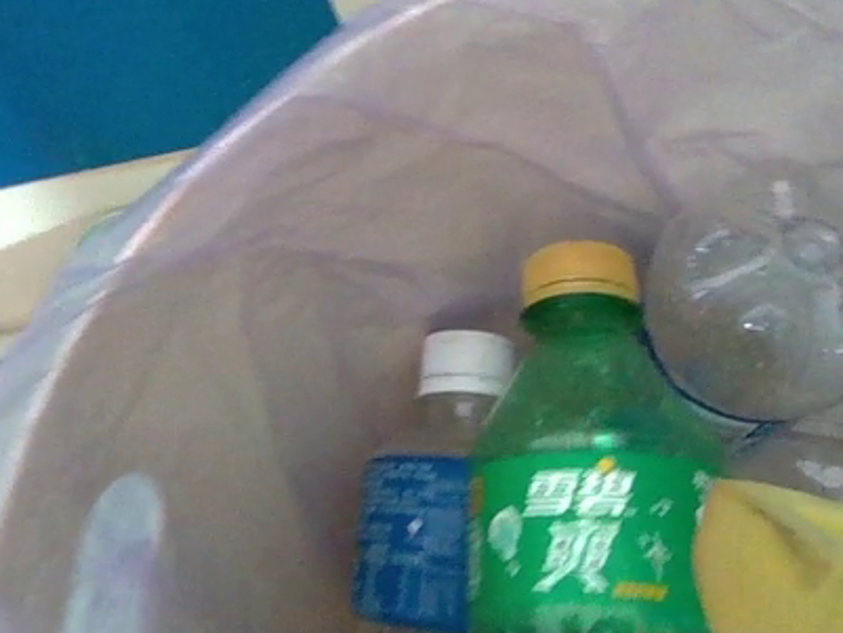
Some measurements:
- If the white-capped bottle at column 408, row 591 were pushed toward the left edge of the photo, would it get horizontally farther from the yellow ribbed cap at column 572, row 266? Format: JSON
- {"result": "yes"}
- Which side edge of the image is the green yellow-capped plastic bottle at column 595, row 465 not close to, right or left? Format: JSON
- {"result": "left"}
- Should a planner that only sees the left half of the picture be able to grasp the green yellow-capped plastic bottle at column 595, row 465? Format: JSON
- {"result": "no"}
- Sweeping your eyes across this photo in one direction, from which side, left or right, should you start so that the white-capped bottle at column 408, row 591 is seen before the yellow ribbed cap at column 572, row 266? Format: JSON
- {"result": "left"}
